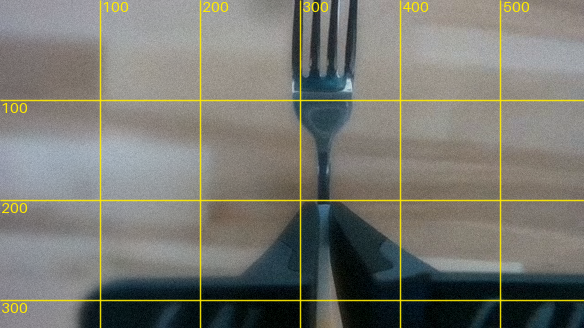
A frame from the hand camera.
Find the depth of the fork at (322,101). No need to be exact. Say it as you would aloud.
one hundred two millimetres
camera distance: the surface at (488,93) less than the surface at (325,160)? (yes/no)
no
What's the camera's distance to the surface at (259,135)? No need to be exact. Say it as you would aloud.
one hundred thirty-three millimetres
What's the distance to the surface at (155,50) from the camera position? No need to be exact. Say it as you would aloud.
one hundred thirty-two millimetres
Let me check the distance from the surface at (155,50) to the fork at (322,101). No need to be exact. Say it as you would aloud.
eighty-four millimetres
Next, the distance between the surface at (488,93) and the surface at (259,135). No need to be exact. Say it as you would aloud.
one hundred six millimetres
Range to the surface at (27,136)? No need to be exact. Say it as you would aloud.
one hundred thirty-two millimetres
